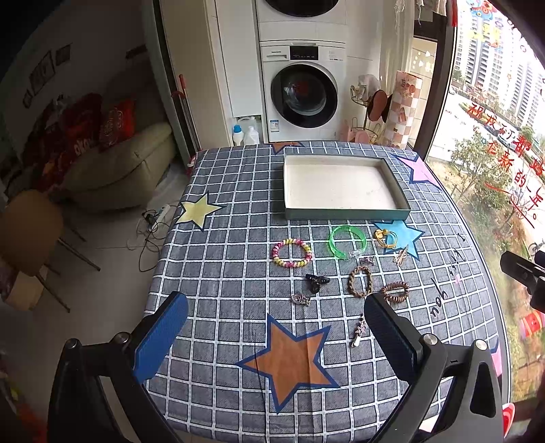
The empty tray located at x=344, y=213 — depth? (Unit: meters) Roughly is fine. Approx. 0.42 m.
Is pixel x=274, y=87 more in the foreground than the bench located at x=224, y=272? No.
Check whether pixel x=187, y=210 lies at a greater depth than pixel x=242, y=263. Yes.
